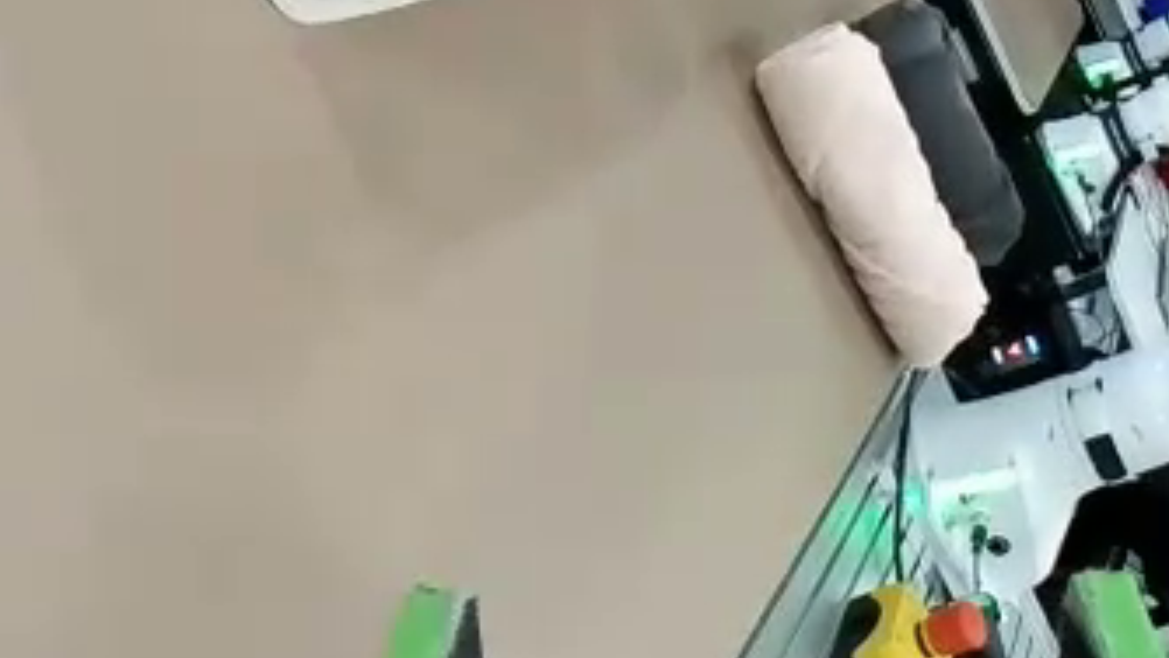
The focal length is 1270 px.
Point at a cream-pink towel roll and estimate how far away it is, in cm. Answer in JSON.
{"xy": [824, 89], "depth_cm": 74.6}
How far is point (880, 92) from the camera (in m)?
0.759
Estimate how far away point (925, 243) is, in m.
0.767
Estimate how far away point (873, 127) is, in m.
0.752
